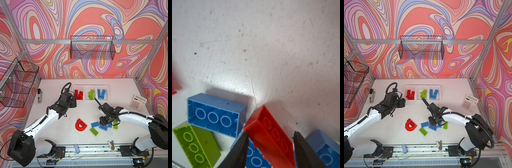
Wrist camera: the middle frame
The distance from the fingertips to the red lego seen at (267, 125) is 0.5 inches.
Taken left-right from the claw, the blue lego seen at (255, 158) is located 0.6 inches left.
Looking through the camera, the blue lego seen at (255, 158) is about 4.5 inches away.
